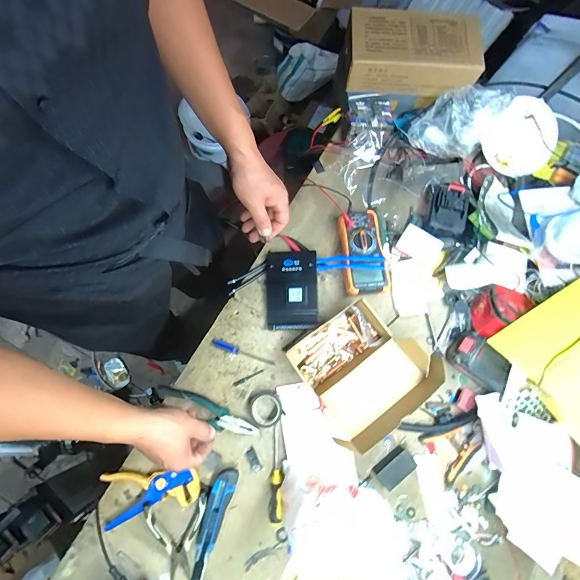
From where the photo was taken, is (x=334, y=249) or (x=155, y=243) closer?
(x=155, y=243)

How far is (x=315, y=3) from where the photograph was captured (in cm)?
121.4

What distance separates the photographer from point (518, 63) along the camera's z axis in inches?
41.86

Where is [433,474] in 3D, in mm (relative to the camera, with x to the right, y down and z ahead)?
(270, 346, 618)

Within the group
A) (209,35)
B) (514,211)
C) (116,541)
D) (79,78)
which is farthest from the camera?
(514,211)

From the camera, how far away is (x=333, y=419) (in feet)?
2.03

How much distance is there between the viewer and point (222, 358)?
646mm

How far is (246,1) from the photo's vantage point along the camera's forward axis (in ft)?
4.04

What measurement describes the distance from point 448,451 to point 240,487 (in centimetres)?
39.3

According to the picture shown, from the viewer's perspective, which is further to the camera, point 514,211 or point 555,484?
point 514,211

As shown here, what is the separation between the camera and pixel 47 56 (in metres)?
0.21

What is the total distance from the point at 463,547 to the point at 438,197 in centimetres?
65.7

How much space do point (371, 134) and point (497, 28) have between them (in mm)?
943

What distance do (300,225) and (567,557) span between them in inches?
27.99

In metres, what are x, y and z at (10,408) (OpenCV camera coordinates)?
(-0.266, 0.113, 0.313)

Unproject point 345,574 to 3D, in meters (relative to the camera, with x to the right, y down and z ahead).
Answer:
(0.071, 0.366, 0.424)

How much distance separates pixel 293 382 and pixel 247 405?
0.10m

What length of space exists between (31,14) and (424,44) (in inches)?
27.71

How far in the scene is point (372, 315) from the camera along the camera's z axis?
2.056ft

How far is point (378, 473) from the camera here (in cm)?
60.7

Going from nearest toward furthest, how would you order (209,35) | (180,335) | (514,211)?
(209,35) → (514,211) → (180,335)

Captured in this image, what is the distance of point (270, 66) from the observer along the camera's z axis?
161.3cm

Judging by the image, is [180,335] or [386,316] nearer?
[386,316]
